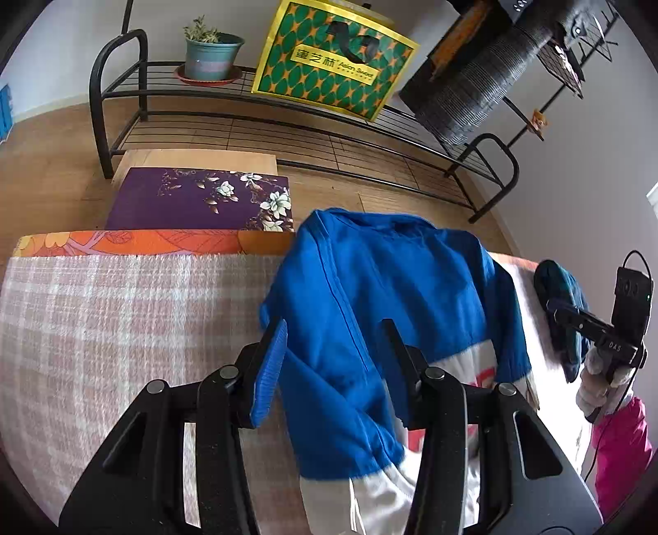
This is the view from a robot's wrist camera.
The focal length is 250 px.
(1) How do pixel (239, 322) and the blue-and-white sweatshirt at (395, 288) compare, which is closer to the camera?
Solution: Pixel (239, 322)
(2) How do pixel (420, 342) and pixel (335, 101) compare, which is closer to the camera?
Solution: Pixel (420, 342)
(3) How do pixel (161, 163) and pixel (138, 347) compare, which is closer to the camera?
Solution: Pixel (138, 347)
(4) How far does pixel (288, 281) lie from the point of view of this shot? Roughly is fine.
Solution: 8 in
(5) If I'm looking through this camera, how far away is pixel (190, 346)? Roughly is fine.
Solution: 7 in
